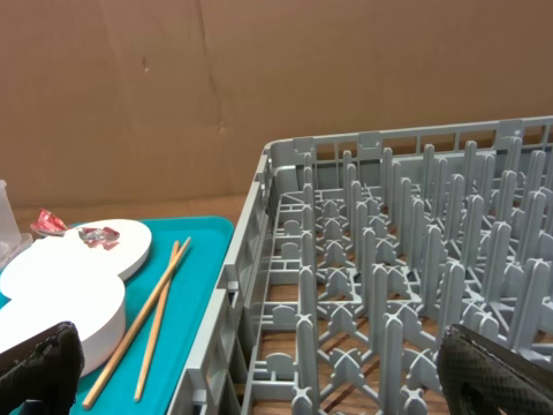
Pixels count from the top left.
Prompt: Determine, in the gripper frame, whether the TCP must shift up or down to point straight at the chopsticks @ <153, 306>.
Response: down

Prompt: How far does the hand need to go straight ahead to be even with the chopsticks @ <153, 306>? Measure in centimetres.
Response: 24.4

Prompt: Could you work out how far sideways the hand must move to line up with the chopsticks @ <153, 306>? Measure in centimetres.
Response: left: 11.2

